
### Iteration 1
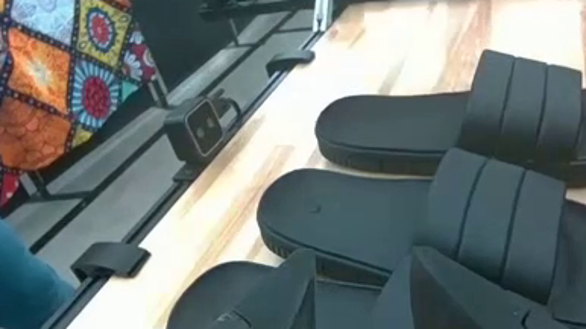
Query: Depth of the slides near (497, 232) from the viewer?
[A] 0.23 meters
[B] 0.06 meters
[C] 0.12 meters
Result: [A] 0.23 meters

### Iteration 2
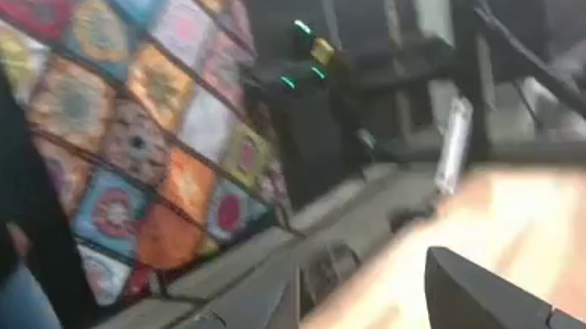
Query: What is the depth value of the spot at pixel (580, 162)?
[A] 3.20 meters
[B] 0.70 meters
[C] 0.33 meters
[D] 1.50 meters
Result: [B] 0.70 meters
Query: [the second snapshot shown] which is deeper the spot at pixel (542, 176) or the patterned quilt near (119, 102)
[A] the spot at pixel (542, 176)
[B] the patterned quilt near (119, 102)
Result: [B] the patterned quilt near (119, 102)
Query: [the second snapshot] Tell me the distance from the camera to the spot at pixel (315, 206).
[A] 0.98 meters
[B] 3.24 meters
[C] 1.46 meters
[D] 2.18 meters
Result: [B] 3.24 meters
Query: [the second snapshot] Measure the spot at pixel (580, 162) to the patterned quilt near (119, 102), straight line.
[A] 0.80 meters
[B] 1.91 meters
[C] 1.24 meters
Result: [B] 1.91 meters
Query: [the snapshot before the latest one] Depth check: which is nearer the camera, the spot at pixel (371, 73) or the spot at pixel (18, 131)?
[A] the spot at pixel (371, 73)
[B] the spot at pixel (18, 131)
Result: [A] the spot at pixel (371, 73)
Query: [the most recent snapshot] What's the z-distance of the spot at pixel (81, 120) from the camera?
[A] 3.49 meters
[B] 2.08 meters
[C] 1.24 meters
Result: [B] 2.08 meters
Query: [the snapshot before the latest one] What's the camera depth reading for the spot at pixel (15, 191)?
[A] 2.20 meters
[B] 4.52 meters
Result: [A] 2.20 meters
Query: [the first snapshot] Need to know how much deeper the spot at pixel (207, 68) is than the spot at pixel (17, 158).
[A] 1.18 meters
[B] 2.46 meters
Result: [A] 1.18 meters
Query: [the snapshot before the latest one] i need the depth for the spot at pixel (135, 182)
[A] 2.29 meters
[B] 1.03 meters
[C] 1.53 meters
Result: [A] 2.29 meters
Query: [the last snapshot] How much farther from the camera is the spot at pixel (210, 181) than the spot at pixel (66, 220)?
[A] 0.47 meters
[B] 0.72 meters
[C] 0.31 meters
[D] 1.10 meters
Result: [A] 0.47 meters
